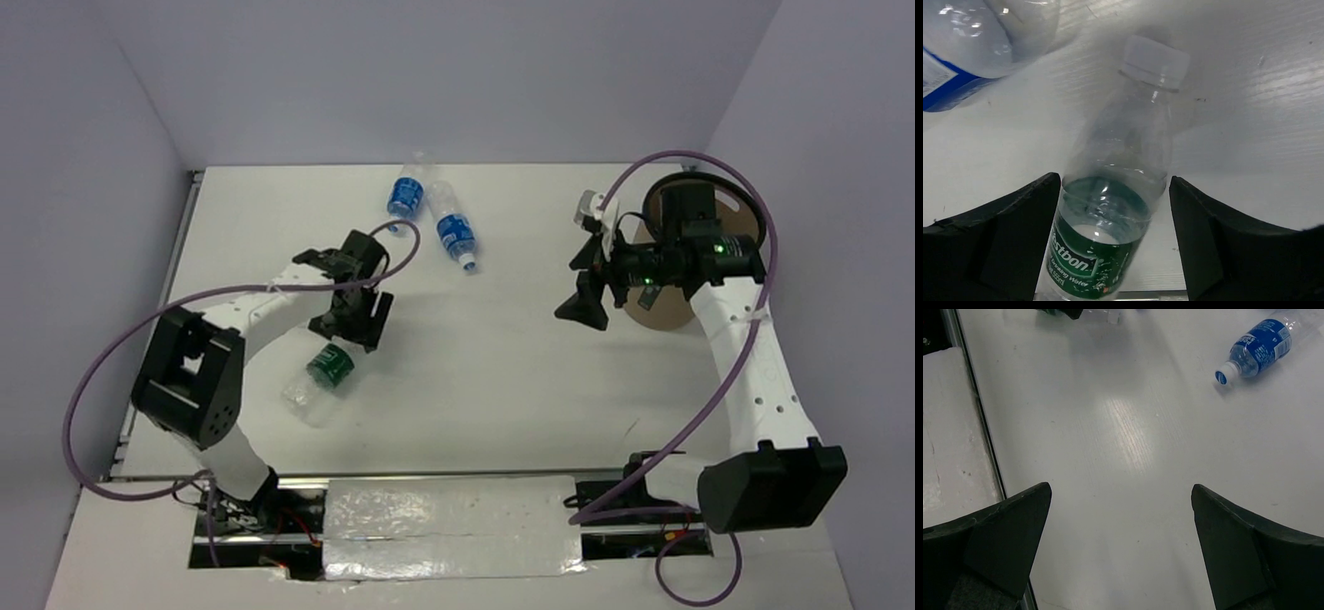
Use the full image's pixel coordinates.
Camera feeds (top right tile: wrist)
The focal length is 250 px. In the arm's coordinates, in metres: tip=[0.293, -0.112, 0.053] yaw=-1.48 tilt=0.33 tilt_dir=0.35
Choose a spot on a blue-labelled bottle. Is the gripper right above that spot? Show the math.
Blue-labelled bottle: pixel (954, 63)
Going straight down, the gripper lands at: (1113, 180)
Offset right in the picture ≈ -0.065 m
Offset up in the picture ≈ 0.070 m
Picture right, in the arm's axes = (cos(yaw), sin(yaw)) = (cos(-1.48), sin(-1.48)) = (0.091, -0.996)
Picture up, in the arm's axes = (-sin(yaw), cos(yaw)) = (0.996, 0.091)
Move = offset right * picture right + offset up * picture up = -0.065 * (0.091, -0.996) + 0.070 * (0.996, 0.091) = (0.064, 0.071) m
Goal = tip + move = (0.293, -0.112) + (0.064, 0.071) = (0.357, -0.041) m
Length of the move = sqrt(0.064^2 + 0.071^2) = 0.096 m
Lined up (within 0.02 m)? 0.096 >= 0.02, so no
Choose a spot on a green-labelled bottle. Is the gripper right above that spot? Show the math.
Green-labelled bottle: pixel (1105, 251)
Going straight down, the gripper lands at: (1113, 180)
Offset right in the picture ≈ 0.001 m
Offset up in the picture ≈ -0.011 m
Picture right, in the arm's axes = (cos(yaw), sin(yaw)) = (cos(-1.48), sin(-1.48)) = (0.091, -0.996)
Picture up, in the arm's axes = (-sin(yaw), cos(yaw)) = (0.996, 0.091)
Move = offset right * picture right + offset up * picture up = 0.001 * (0.091, -0.996) + (-0.011) * (0.996, 0.091) = (-0.011, -0.002) m
Goal = tip + move = (0.293, -0.112) + (-0.011, -0.002) = (0.282, -0.114) m
Length of the move = sqrt((-0.011)^2 + (-0.002)^2) = 0.011 m
Lined up (within 0.02 m)? 0.011 < 0.02, so yes
